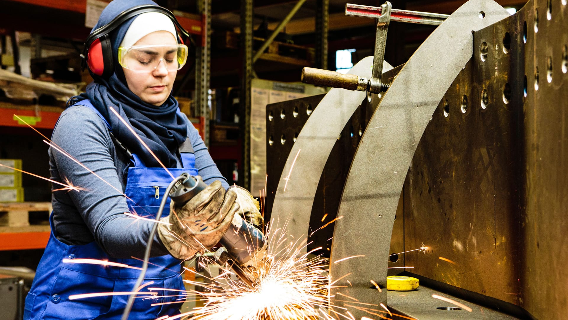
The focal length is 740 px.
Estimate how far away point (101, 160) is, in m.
1.529
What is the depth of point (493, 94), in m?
1.416
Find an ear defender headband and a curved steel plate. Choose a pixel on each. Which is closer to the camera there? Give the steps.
Ear defender headband: at (103, 44), depth ≈ 164.3 cm
Curved steel plate: at (313, 157), depth ≈ 188.1 cm
Comparison: 164.3 < 188.1
Closer to the camera: ear defender headband
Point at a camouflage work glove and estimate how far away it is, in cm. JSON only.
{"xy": [198, 221], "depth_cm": 133.8}
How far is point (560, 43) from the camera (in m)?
1.214
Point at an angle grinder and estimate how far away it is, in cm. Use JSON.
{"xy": [235, 237], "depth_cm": 159.0}
